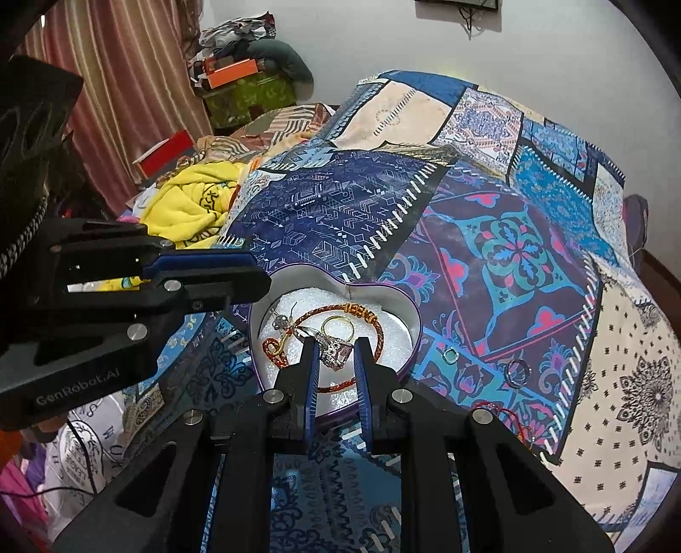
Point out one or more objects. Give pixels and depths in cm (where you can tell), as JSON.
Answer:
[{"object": "small silver hook earring", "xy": [280, 324], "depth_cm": 15.2}, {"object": "small pale ring", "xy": [449, 355]}, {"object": "thin red thread bracelet", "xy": [505, 411]}, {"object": "pink stone", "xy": [339, 351], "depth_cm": 14.1}, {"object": "gold knot", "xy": [360, 309], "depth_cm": 15.5}, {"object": "plain gold ring", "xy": [336, 317]}]

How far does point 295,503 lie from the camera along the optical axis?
103mm

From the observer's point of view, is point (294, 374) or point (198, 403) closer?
point (294, 374)

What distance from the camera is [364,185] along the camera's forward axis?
0.243 metres

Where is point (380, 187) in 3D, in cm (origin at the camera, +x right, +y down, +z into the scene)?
(4.7, -9.1, 24.0)

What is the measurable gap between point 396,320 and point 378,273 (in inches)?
2.19

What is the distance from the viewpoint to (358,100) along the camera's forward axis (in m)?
0.483

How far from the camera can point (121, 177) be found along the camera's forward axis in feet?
3.705

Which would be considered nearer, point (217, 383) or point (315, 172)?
point (217, 383)

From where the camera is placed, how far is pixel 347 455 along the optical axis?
0.407ft

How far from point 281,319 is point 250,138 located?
971 millimetres

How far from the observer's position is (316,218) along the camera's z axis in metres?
0.238

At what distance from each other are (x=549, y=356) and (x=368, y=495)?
16.3 centimetres

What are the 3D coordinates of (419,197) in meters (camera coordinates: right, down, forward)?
(0.083, -0.079, 0.228)

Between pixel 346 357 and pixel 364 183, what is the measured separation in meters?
0.175

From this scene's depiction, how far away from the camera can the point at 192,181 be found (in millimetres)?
429

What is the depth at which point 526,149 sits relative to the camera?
1.274 feet

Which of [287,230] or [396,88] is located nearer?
[287,230]
